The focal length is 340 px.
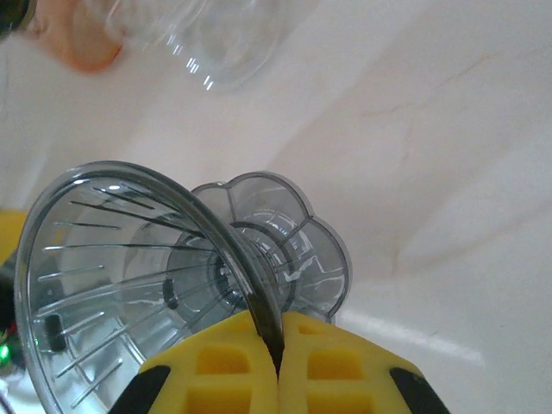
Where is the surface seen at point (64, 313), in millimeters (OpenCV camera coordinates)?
(-89, 45, 142)

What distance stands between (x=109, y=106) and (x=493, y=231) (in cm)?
35.4

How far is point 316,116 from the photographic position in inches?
10.24

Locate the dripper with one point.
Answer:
(130,285)

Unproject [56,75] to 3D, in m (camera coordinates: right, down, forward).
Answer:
(-0.241, -0.146, 0.371)

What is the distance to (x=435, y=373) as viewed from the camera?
0.238 m

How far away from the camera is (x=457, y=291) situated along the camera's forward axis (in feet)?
0.752

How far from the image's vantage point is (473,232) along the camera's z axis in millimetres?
224

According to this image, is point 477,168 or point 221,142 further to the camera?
point 221,142

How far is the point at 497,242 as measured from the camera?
21.9 cm

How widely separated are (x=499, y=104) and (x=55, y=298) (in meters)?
0.267

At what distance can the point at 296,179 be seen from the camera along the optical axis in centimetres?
27.0

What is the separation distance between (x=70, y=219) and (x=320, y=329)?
0.105 metres

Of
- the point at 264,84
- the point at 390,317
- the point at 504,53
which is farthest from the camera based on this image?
the point at 264,84

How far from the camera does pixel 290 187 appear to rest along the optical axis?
0.892 feet

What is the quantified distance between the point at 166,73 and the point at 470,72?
24.9cm

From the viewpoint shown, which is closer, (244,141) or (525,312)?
(525,312)

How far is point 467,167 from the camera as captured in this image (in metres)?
0.223
